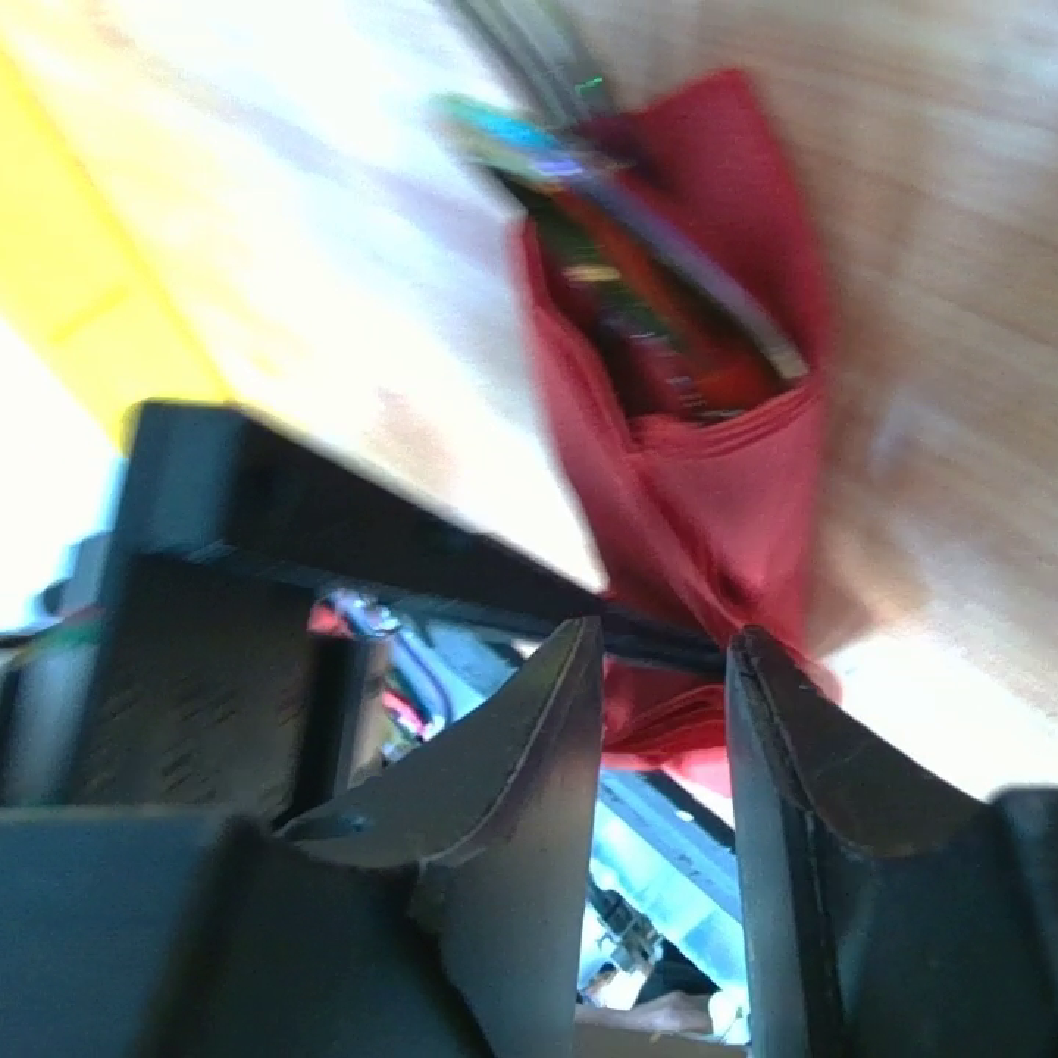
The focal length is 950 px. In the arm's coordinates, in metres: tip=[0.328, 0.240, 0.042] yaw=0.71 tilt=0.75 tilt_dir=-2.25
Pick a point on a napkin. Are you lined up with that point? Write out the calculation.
Napkin: at (709, 473)
Spot straight below the gripper: (701, 593)
Error right in the picture ≈ -0.002 m
Error up in the picture ≈ 0.028 m
Picture right, in the arm's axes = (cos(yaw), sin(yaw)) = (cos(0.71), sin(0.71)) = (0.758, 0.652)
Picture up, in the arm's axes = (-sin(yaw), cos(yaw)) = (-0.652, 0.758)
Move = error right × picture right + error up × picture up = -0.002 × (0.758, 0.652) + 0.028 × (-0.652, 0.758) = (-0.020, 0.020) m
Target = tip + move = (0.328, 0.240) + (-0.020, 0.020) = (0.308, 0.260) m
Length of the move = √((-0.020)² + 0.020²) = 0.028 m
Lined up (within 0.02 m)? 0.028 ≥ 0.02, so no
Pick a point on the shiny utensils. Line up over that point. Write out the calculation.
Shiny utensils: at (653, 310)
Spot straight below the gripper: (701, 593)
Error right in the picture ≈ -0.016 m
Error up in the picture ≈ 0.046 m
Picture right, in the arm's axes = (cos(yaw), sin(yaw)) = (cos(0.71), sin(0.71)) = (0.758, 0.652)
Picture up, in the arm's axes = (-sin(yaw), cos(yaw)) = (-0.652, 0.758)
Move = error right × picture right + error up × picture up = -0.016 × (0.758, 0.652) + 0.046 × (-0.652, 0.758) = (-0.042, 0.024) m
Target = tip + move = (0.328, 0.240) + (-0.042, 0.024) = (0.286, 0.264) m
Length of the move = √((-0.042)² + 0.024²) = 0.048 m
Lined up already (within 0.02 m)? 0.048 ≥ 0.02, so no
